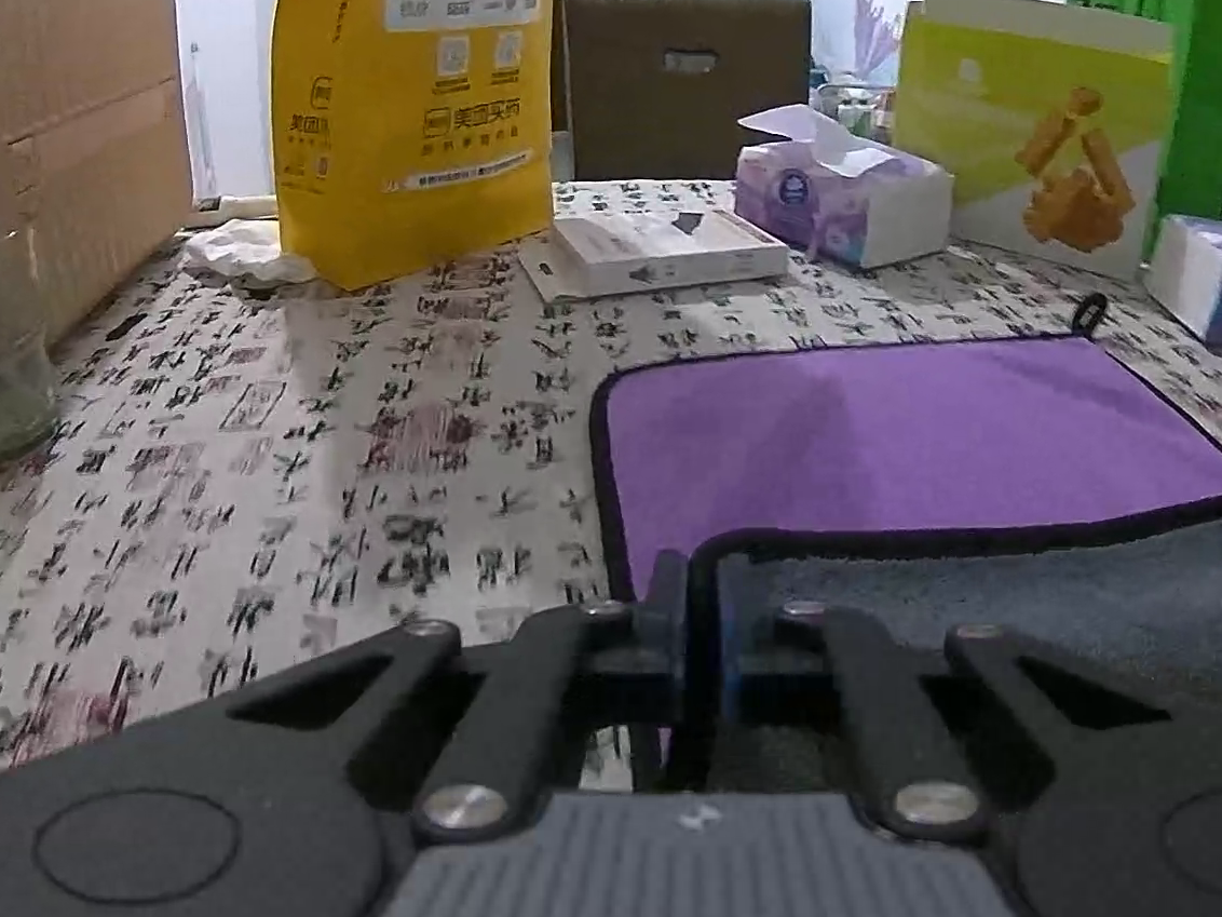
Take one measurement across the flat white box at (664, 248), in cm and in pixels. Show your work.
Actual size ≈ 15.8 cm
Opposite edges: (522, 263), (767, 238)
Size in pixels = √((767 − 522)² + (263 − 238)²) = 246 px
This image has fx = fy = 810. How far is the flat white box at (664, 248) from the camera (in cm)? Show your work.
Depth = focal length × actual size / size in pixels = 810 × 15.8 / 246 = 52.0 cm
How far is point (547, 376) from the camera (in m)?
0.381
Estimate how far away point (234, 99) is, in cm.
232.0
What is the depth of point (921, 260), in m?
0.558
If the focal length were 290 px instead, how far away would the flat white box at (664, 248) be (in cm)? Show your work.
Depth = focal length × actual size / size in pixels = 290 × 15.8 / 246 = 18.6 cm
